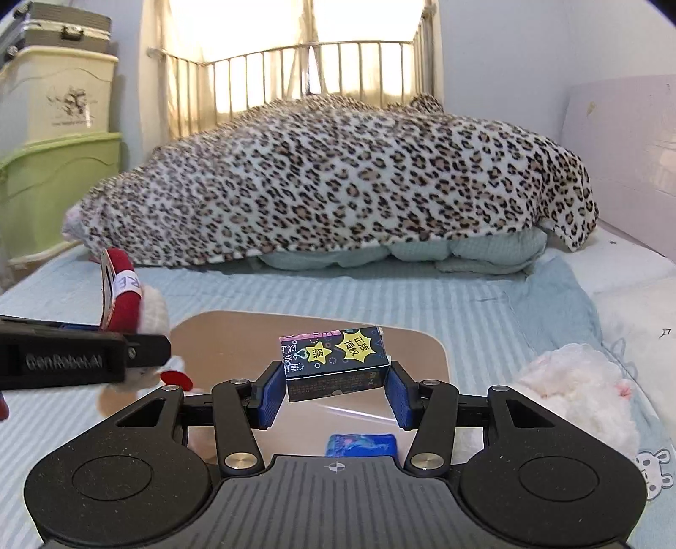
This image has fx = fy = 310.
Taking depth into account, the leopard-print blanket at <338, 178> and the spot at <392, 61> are 59 in apart.
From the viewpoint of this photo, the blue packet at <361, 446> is 11 in away.
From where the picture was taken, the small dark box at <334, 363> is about 5 in away.
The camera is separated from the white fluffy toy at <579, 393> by 8 in.
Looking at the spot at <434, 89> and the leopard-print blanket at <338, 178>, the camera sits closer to the leopard-print blanket at <338, 178>.
